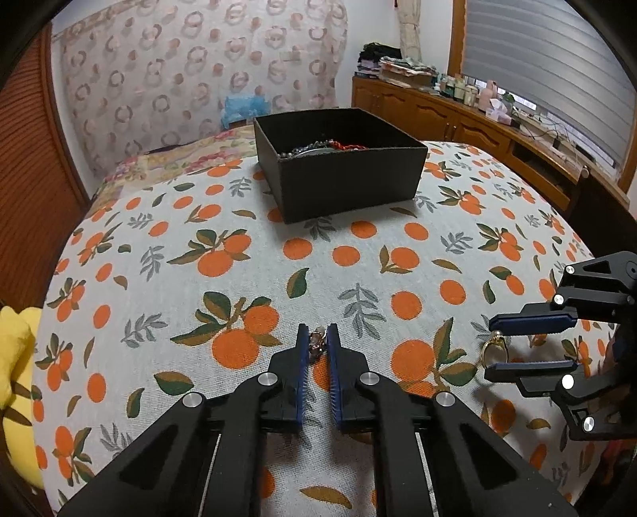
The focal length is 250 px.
In camera coordinates, the spot at (363, 95) has a depth of 170.6 cm.
The image puts the small jewel seen at (317, 343) at a depth of 12.8 cm.
Seen from the camera, of the spot at (442, 108) and the black box seen at (350, 174) the further one is the spot at (442, 108).
Along the camera's viewing axis, the spot at (432, 256) is 17.2 cm out.
The estimated depth of the spot at (249, 250) from the camera is 17.2 cm.
From the black box seen at (350, 174) to the small jewel seen at (317, 343) it is 12.1 cm.
Between the spot at (363, 95) and the spot at (432, 256), the distance is 217.7 cm.
Ranking the spot at (365, 382) and the spot at (287, 160) by depth, the farther comes out as the spot at (287, 160).
